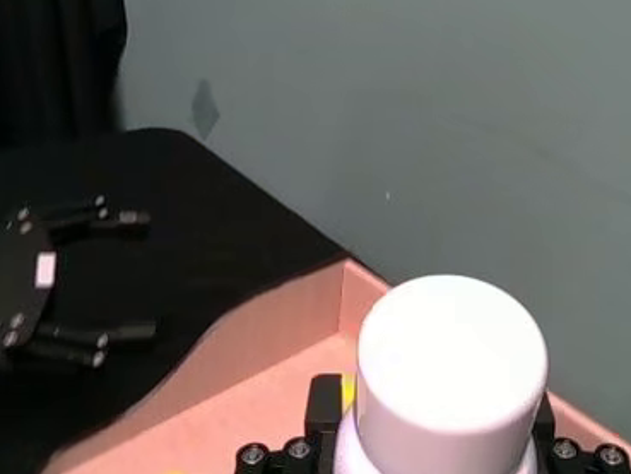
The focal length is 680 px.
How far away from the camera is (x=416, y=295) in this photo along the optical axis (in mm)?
129

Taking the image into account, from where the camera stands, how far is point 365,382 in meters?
0.12

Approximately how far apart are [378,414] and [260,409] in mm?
267

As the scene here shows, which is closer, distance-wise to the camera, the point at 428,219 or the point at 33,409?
the point at 33,409

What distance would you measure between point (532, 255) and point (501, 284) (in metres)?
0.04

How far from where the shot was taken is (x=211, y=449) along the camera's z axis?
1.148 ft

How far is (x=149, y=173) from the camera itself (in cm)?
79.6

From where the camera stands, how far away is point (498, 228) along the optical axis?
51.4 centimetres

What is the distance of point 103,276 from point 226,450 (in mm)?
312

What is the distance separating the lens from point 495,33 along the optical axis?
46.4cm

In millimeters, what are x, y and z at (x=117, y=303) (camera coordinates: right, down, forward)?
(-162, 54, 585)

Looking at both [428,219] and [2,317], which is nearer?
[2,317]

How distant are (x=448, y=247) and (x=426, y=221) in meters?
0.03

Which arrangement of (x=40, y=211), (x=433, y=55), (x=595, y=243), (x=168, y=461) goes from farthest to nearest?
(x=433, y=55), (x=595, y=243), (x=40, y=211), (x=168, y=461)

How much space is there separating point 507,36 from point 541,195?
0.383ft

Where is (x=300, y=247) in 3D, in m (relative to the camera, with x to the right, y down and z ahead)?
(-0.013, 0.009, 0.676)

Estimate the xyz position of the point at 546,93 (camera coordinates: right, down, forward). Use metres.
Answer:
(0.159, -0.099, 0.444)

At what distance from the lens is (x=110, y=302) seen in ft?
1.93

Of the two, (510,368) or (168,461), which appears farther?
(168,461)

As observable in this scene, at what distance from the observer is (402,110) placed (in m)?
0.57

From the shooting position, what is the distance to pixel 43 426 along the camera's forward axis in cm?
46.9

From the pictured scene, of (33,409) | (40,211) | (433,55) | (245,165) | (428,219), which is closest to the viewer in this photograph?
(40,211)

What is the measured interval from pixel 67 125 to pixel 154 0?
243 millimetres
